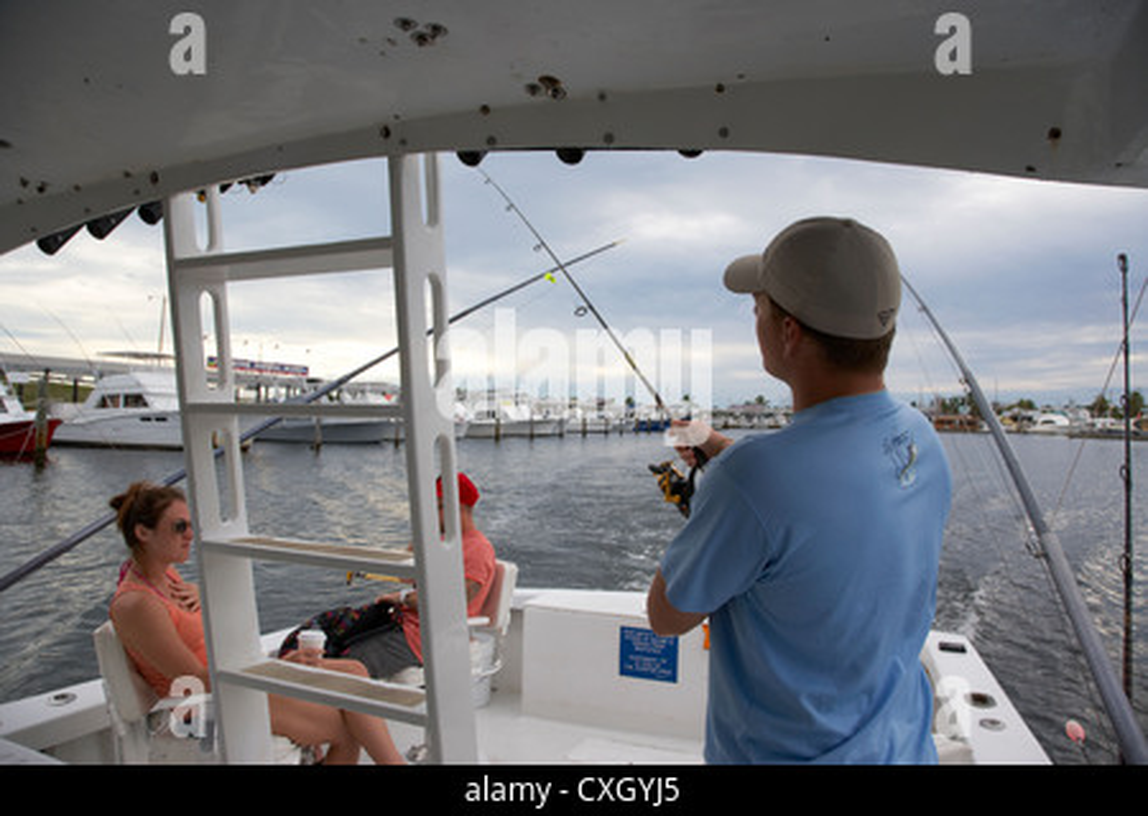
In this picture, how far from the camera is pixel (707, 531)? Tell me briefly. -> Approximately 143 cm.
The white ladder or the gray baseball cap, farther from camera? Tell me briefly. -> Farther: the white ladder
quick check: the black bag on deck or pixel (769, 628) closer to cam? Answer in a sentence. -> The nearer one is pixel (769, 628).
